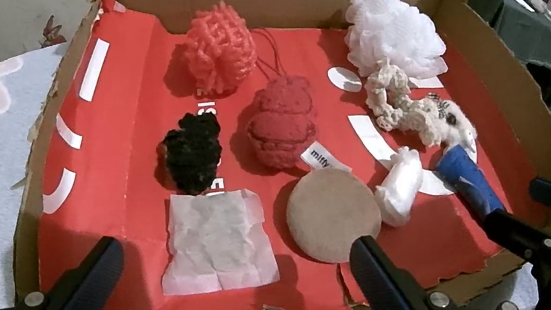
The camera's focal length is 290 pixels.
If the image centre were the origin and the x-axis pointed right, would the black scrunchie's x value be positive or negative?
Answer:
negative
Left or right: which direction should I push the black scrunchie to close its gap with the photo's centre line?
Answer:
right
